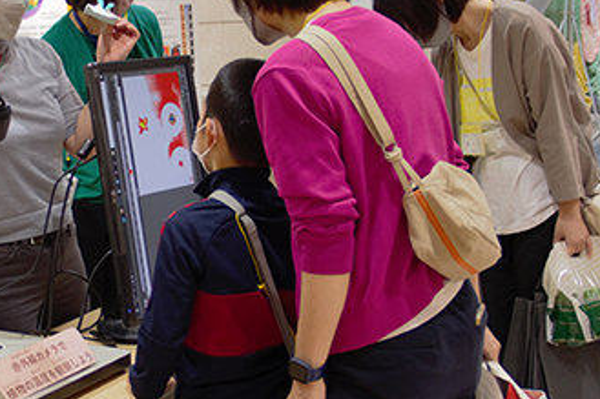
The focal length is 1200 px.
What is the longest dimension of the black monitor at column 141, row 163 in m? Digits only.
0.5

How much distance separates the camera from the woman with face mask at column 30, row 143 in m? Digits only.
2.4

